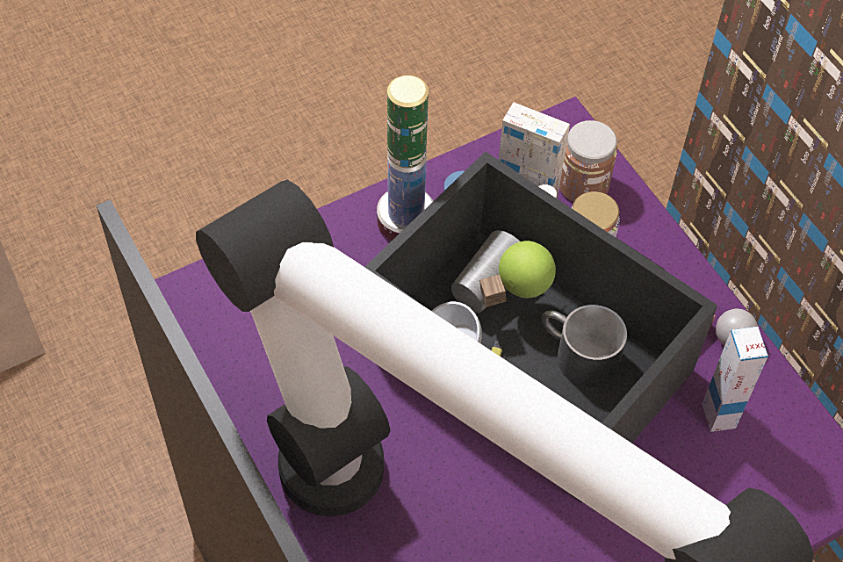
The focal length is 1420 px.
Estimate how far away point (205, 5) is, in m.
3.54
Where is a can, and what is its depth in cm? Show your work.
Pixel: (406, 191)
Edge pixels: (388, 190), (424, 190)
Size in pixels = 424 - 388 = 36 px
True size ≈ 5.0 cm
Depth = focal length · true size / size in pixels = 1420 · 5.0 / 36 = 197.2 cm
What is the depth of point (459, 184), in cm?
190.8
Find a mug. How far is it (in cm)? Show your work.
Pixel: (588, 343)
Edge pixels: (581, 307), (593, 387)
Size in pixels = √((593 - 581)² + (387 - 307)²) = 81 px
True size ≈ 10.9 cm
Depth = focal length · true size / size in pixels = 1420 · 10.9 / 81 = 191.1 cm
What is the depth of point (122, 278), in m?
1.93
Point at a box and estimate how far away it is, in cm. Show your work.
Pixel: (534, 145)
Edge pixels: (501, 136), (563, 161)
Size in pixels = √((563 - 501)² + (161 - 136)²) = 67 px
True size ≈ 9.3 cm
Depth = focal length · true size / size in pixels = 1420 · 9.3 / 67 = 197.1 cm
